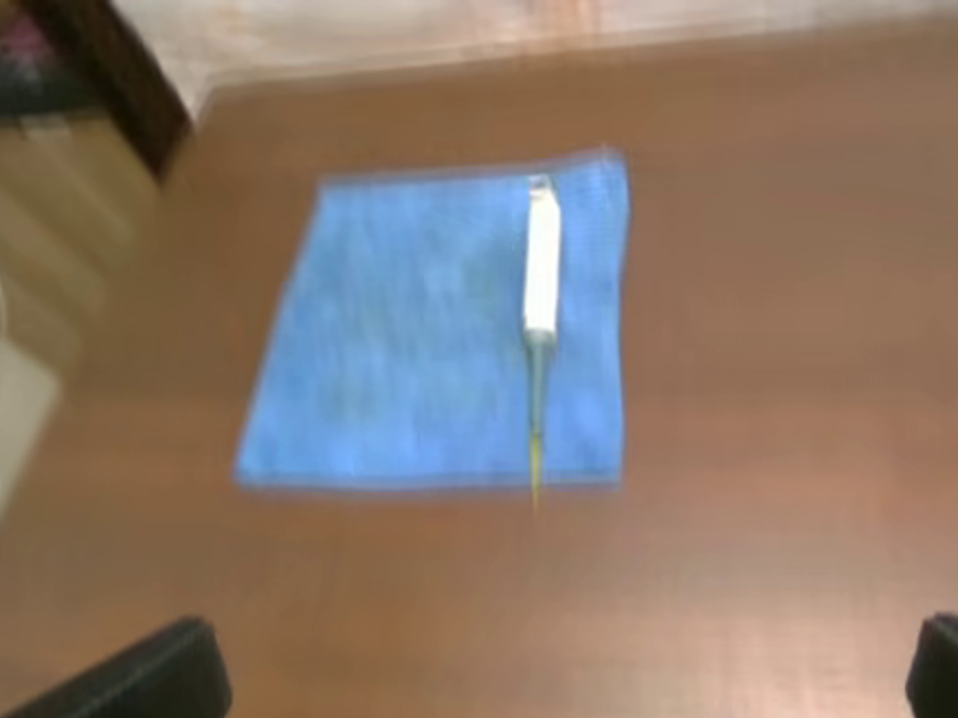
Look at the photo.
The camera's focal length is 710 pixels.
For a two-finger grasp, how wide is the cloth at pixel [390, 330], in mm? About 290 millimeters
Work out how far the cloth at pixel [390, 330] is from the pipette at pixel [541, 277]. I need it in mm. About 135 millimeters
